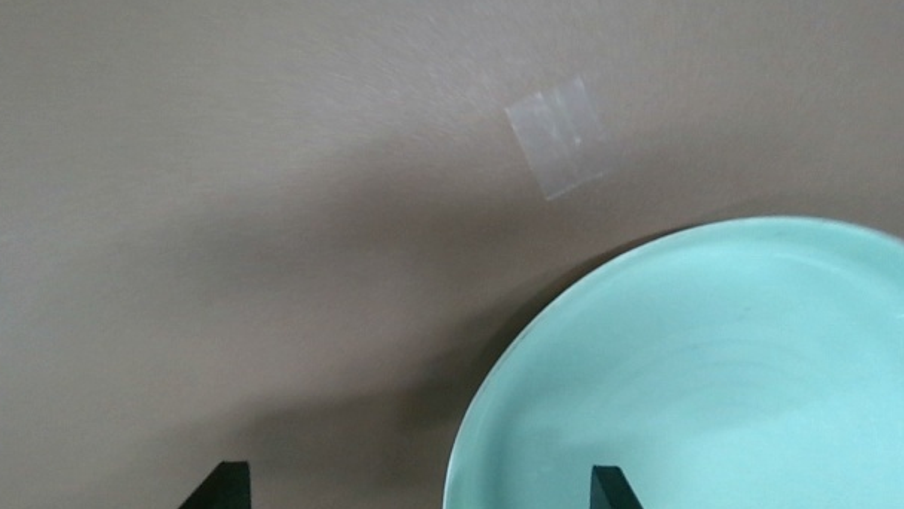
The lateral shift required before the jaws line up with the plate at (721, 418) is 3.6 in to the right.
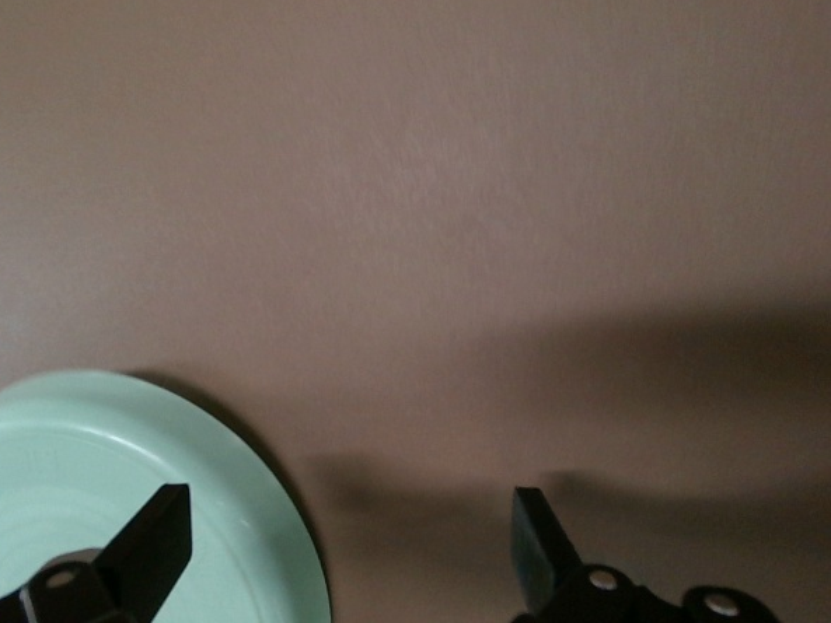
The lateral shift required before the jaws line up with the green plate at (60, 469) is 4.4 in to the left.
